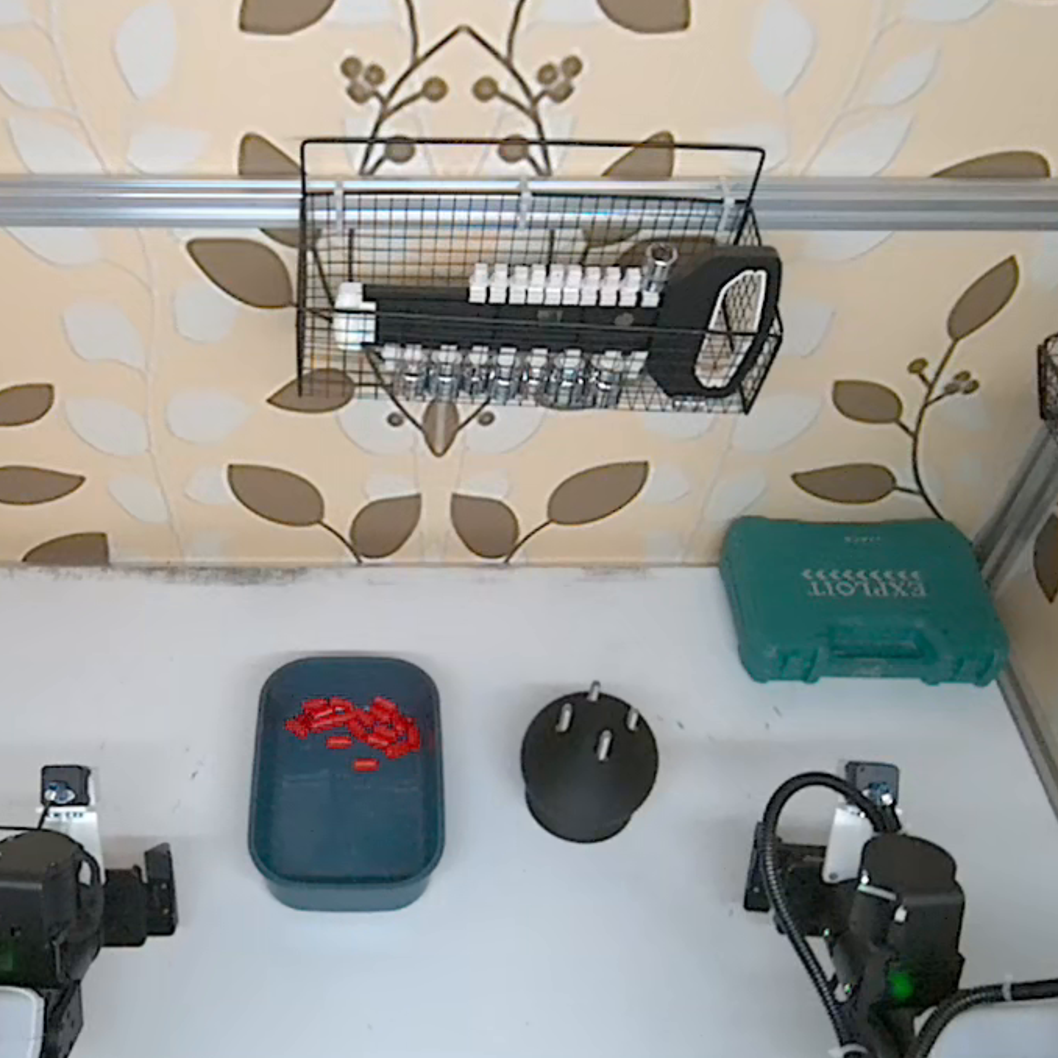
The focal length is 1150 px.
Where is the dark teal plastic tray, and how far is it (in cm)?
(314, 834), 113.7 cm
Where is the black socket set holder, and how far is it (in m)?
(573, 331), 0.860 m
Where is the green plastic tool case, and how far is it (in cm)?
(894, 598), 113.7 cm
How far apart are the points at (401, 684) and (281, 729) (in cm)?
11.9
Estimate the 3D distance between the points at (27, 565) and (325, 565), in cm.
32.6
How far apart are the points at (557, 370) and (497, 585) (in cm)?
37.2
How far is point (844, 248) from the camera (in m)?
0.991
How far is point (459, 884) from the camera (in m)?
0.996
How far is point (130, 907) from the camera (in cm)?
87.1
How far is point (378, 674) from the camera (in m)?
1.058
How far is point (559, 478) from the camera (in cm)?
118.6
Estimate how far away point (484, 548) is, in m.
1.263
